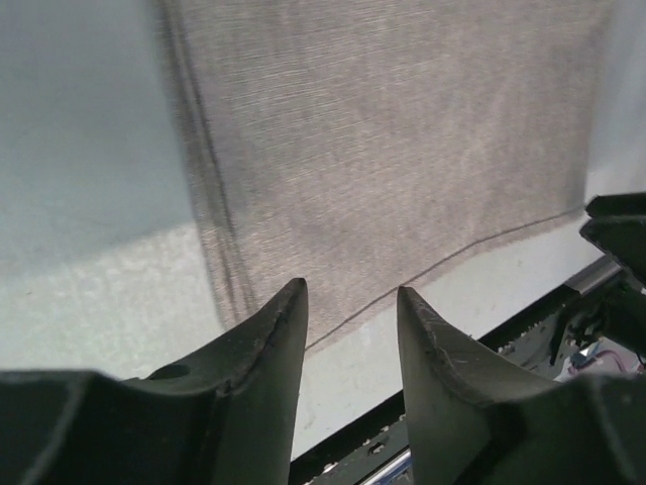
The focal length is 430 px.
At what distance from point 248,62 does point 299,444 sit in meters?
0.212

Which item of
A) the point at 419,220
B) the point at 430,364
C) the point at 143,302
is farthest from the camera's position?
the point at 419,220

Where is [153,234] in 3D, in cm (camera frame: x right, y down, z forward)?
(-5.9, -0.3, 15.8)

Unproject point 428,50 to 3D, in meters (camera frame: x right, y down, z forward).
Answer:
(0.047, -0.085, 0.189)

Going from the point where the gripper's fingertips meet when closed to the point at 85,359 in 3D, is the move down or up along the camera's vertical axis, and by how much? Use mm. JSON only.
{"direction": "down", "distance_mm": 24}

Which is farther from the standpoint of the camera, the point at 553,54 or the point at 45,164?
the point at 553,54

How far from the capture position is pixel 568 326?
419 mm

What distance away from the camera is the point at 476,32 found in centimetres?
20.1

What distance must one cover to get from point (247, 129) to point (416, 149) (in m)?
0.088

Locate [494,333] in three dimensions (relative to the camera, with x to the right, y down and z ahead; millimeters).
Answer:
(145, 77, 356)

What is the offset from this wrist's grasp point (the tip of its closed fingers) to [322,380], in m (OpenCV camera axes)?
(-0.010, 0.060, 0.096)

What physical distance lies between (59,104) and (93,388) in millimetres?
118

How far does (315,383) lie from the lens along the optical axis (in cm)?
24.3

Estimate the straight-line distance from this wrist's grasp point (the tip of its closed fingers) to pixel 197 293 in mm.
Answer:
66

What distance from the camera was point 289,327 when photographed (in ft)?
0.361

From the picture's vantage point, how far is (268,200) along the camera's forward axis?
177 millimetres

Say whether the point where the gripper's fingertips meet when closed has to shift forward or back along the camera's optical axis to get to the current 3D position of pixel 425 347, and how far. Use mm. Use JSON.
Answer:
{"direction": "back", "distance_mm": 59}

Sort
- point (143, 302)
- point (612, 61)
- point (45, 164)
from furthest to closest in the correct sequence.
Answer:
point (612, 61) > point (143, 302) > point (45, 164)

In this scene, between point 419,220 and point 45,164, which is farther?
point 419,220

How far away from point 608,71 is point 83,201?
0.327 meters

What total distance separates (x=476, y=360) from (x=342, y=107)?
125 millimetres

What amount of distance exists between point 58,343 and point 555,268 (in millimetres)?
365

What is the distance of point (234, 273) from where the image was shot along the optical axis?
0.182m

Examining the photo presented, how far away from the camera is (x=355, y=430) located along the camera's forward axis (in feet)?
0.956

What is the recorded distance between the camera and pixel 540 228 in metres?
0.319

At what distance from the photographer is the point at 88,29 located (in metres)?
0.124

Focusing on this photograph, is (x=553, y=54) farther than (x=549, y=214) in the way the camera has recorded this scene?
No
